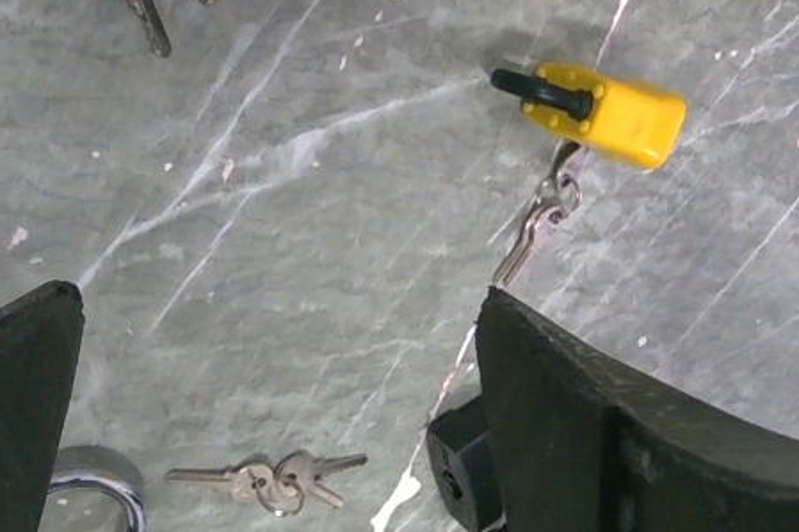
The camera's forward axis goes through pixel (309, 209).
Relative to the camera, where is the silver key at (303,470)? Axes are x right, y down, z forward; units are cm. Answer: (-0.3, 10.7, 31.4)
